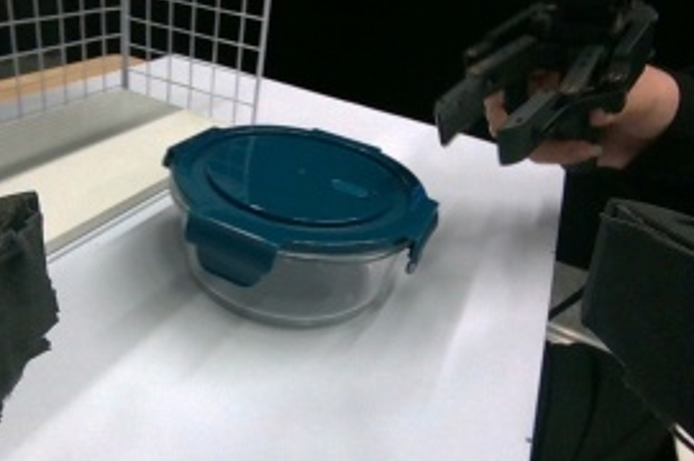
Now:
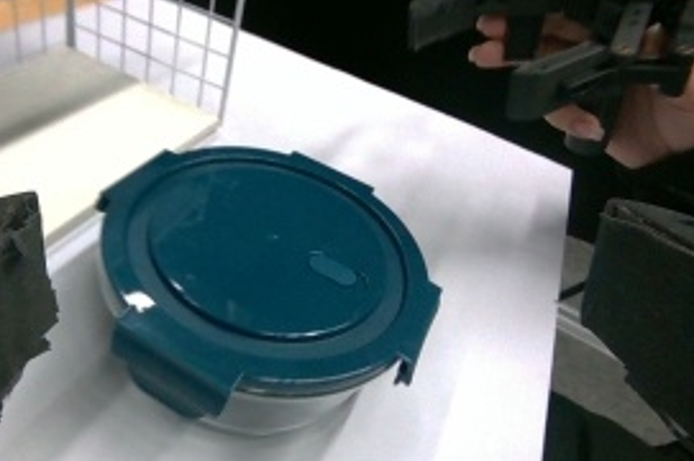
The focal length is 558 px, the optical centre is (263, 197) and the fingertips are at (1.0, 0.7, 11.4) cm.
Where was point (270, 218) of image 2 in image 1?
[298, 162]
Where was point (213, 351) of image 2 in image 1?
[262, 227]
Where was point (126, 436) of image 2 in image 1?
[194, 328]
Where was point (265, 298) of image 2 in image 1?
[299, 202]
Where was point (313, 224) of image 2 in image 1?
[333, 166]
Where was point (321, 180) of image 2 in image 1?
[338, 144]
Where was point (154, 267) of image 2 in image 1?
[213, 187]
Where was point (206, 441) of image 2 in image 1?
[258, 332]
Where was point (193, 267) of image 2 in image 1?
[242, 186]
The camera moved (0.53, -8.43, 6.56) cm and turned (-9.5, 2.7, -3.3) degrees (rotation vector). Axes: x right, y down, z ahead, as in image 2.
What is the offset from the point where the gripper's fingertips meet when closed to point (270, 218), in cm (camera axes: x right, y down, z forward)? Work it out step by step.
In image 1: (298, 162)
Lens distortion: small
Corrected for the turn = (298, 162) rotated by (9.5, -2.7, 3.3) degrees = (277, 69)
Disparity in y = 69 - 218 = -149 px
Pixels from centre = 69 - 197 = -128 px
Depth = (focal length × move down - pixels from centre × move ahead) / disparity = (558 × (-8.43) - (-128) × 6.56) / (-149) = (-4703.94 - (-839.68)) / (-149) = -3864.26 / (-149) = 25.9 cm
Right of the camera = (x - centre x) × depth / focal length = (270 - 263) × 25.9 / 558 = 0.3 cm
Down from the camera = (y - centre y) × depth / focal length = (218 - 197) × 25.9 / 558 = 1.0 cm
Offset = (right, down, depth) - fingertips = (0.3, 1.0, 25.9) - (1.0, 0.7, 11.4) = (-0.7, 0.3, 14.5) cm
Is that point where the fingertips would close? no
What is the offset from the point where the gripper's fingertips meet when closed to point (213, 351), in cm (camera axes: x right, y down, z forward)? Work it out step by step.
In image 1: (262, 227)
Lens distortion: small
Corrected for the turn = (262, 227) rotated by (9.5, -2.7, 3.3) degrees = (237, 133)
Disparity in y = 133 - 351 = -218 px
Pixels from centre = 133 - 197 = -64 px
Depth = (focal length × move down - pixels from centre × move ahead) / disparity = (558 × (-8.43) - (-64) × 6.56) / (-218) = (-4703.94 - (-419.84)) / (-218) = -4284.1 / (-218) = 19.7 cm
Right of the camera = (x - centre x) × depth / focal length = (213 - 263) × 19.7 / 558 = -1.8 cm
Down from the camera = (y - centre y) × depth / focal length = (351 - 197) × 19.7 / 558 = 5.4 cm
Offset = (right, down, depth) - fingertips = (-1.8, 5.4, 19.7) - (1.0, 0.7, 11.4) = (-2.8, 4.7, 8.3) cm
Is that point where the fingertips would close? no
